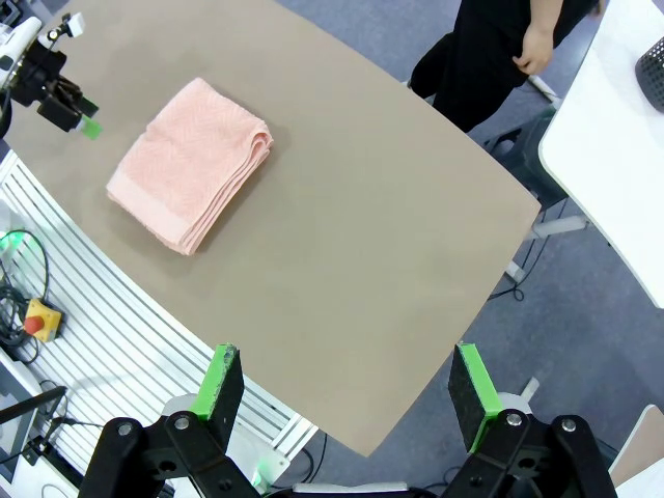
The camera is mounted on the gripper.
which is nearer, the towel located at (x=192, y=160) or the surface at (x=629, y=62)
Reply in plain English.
Closer: the towel located at (x=192, y=160)
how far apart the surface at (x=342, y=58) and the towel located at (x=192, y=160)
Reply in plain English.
About 35.2 centimetres apart.
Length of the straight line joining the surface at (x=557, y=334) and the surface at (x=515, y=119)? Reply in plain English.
Roughly 111.3 centimetres in a straight line.
